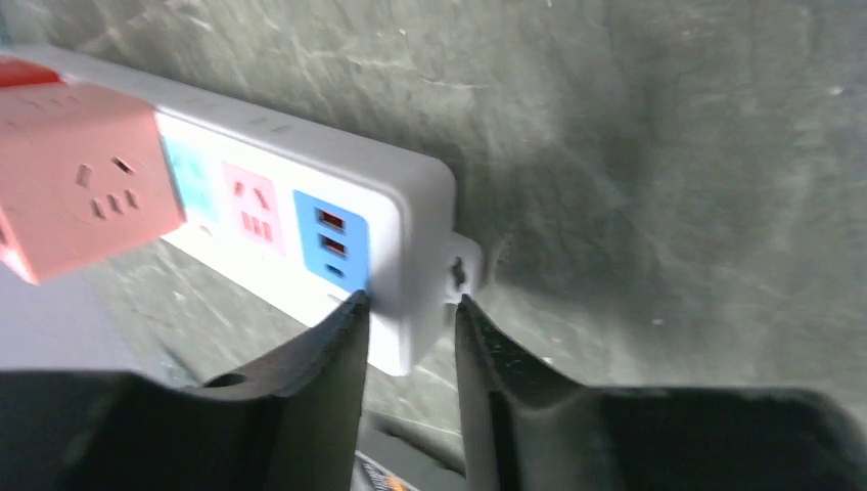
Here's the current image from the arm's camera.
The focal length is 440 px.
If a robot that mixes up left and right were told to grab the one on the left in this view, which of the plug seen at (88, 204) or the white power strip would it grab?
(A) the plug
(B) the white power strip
(B)
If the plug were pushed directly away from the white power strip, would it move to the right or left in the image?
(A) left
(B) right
(A)
